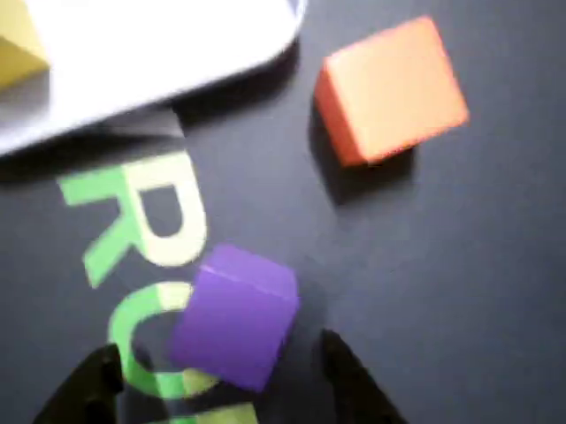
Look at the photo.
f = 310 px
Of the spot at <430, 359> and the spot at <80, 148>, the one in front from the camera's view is the spot at <80, 148>.
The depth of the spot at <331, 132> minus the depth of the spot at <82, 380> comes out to 2 cm.
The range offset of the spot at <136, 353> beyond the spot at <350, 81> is 4 cm.
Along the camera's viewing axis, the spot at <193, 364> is 9 cm out.
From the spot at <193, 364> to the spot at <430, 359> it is 10 cm.
